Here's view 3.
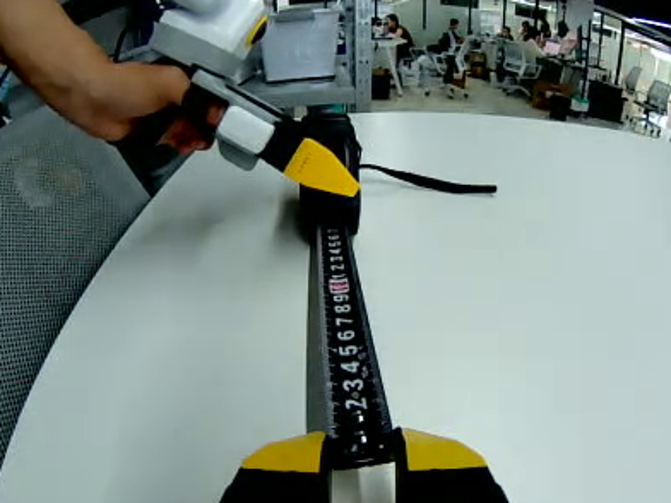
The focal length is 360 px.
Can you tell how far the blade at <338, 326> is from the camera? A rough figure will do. 16 centimeters
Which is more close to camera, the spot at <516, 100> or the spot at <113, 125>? The spot at <113, 125>
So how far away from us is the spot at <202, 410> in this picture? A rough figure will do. 16 centimeters
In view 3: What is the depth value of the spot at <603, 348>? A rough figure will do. 17 centimeters
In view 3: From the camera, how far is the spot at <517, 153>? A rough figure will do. 43 centimeters
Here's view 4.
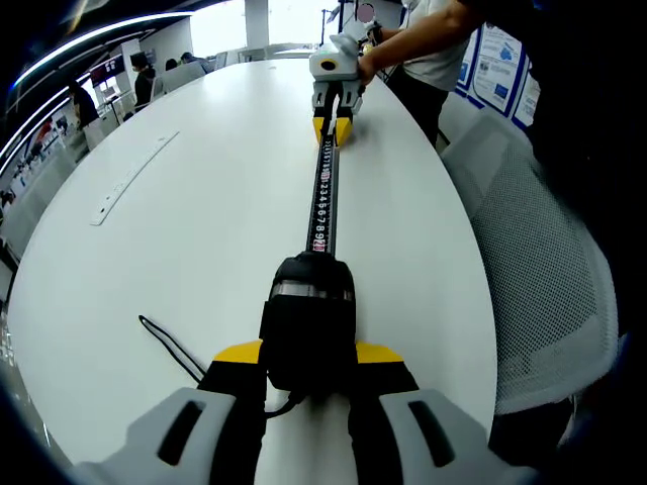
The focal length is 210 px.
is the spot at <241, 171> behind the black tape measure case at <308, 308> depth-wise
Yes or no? Yes
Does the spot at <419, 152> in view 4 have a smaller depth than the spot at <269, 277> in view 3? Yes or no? No
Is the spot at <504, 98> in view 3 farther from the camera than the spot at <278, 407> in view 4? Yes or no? Yes
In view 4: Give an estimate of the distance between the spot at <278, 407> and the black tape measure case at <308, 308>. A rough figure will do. 11 centimeters
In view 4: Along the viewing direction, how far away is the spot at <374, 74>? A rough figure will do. 29 centimeters
